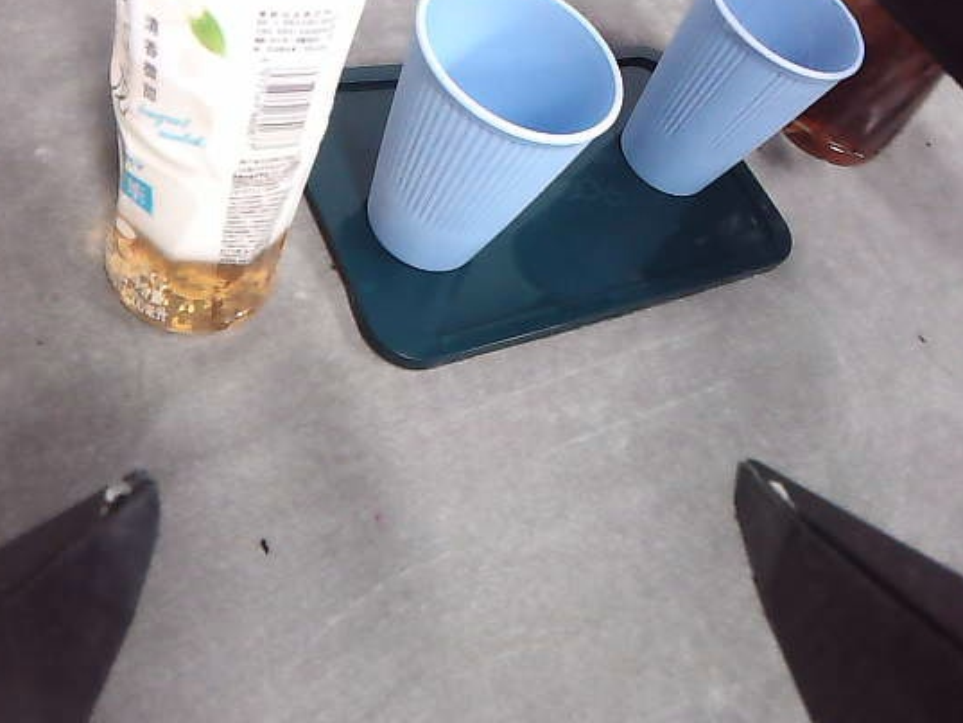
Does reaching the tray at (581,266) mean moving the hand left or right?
Right.
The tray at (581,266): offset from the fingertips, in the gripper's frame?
Right by 6.8 cm; down by 6.4 cm; forward by 29.5 cm.
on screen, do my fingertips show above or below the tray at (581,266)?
Below.
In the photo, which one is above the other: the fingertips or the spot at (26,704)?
The fingertips.
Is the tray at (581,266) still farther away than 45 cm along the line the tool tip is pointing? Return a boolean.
False
